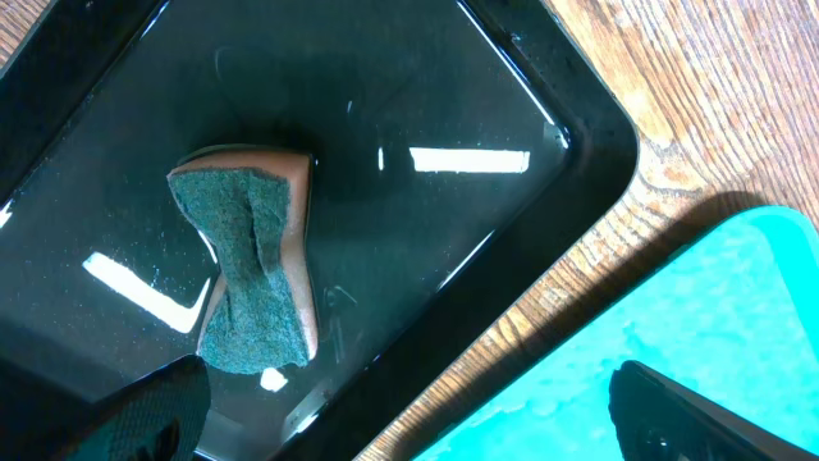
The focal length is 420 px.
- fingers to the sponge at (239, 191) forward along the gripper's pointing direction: 7 centimeters
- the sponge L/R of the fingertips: left
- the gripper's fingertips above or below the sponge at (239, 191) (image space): below
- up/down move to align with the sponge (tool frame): up: 2 centimeters
